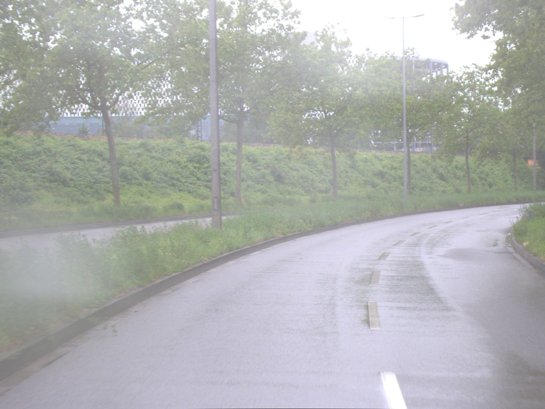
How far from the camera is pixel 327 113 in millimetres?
76701

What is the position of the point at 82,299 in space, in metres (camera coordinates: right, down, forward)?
(-2.05, 1.02, 12.65)

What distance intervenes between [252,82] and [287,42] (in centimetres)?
335

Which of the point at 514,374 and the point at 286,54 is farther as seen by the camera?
the point at 286,54

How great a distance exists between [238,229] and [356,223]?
14274mm

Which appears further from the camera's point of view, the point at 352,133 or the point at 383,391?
the point at 352,133

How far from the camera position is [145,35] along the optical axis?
4551cm

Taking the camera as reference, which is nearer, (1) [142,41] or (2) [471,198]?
(1) [142,41]

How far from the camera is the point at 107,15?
141ft

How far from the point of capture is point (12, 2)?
33.8 meters

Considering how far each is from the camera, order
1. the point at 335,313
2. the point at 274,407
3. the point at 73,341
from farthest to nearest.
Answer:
the point at 335,313
the point at 73,341
the point at 274,407

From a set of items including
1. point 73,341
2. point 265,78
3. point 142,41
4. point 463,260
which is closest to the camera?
point 73,341

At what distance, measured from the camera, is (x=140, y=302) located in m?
14.5

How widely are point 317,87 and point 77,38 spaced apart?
23.0 m

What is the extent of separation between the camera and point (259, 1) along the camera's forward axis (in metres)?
61.5

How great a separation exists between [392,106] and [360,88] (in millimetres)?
3416

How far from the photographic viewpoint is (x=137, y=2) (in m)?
49.3

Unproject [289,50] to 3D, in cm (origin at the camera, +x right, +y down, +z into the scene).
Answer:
(95, -867, 6597)

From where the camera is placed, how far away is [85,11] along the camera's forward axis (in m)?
43.0

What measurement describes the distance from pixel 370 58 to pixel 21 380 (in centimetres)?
6983

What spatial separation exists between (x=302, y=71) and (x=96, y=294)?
5054 centimetres

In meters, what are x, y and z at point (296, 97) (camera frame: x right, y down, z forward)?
(1.39, -5.98, 66.08)

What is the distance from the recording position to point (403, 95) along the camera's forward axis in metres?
74.4
